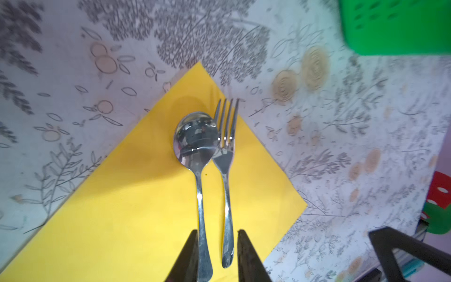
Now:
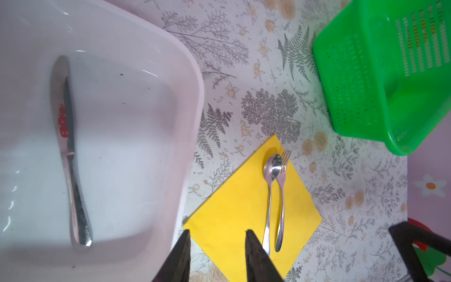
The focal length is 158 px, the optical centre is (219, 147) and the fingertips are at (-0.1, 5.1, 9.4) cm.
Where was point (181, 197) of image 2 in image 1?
out of view
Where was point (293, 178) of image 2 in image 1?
[252, 153]
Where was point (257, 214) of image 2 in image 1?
[178, 228]
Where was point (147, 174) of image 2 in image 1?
out of view
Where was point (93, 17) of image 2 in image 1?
out of view
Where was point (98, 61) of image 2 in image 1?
out of view
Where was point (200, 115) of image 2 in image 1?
out of view
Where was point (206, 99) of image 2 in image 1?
out of view
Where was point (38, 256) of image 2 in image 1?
out of view
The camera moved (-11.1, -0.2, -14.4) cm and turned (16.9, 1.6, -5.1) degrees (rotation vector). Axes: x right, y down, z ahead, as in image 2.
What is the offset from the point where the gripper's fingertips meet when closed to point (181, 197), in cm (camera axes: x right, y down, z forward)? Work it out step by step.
Match in image 1: out of view, so can't triangulate
Depth: about 14.7 cm
Right of the camera: about -3.5 cm
Down from the camera: about 4.3 cm
From the fingertips = (right, down, depth) - fingertips = (-3.5, 4.3, 14.7) - (-0.1, 5.1, 9.4) = (-3.4, -0.8, 5.3) cm
Between the fingers? no
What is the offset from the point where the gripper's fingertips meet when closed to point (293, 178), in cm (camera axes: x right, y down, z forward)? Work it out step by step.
Match in image 1: (252, 153)
Lens distortion: small
Corrected for the turn = (252, 153) rotated by (-16.9, -1.6, 5.1) degrees = (246, 204)
Shift in x = 246 - 293 = -47 px
Pixels from centre = 246 - 219 = 27 px
Depth = (focal length * move right - pixels from centre * move ahead) / shift = (158 * (-11.1) - 27 * (-14.4)) / (-47) = (-1753.8 - (-388.8)) / (-47) = -1365 / (-47) = 29.0 cm
Right of the camera: about 13.7 cm
Down from the camera: about 5.3 cm
From the fingertips = (right, down, depth) - fingertips = (13.7, 5.3, 29.0) - (-0.1, 5.1, 9.4) = (13.8, 0.2, 19.6) cm
Between the fingers? no
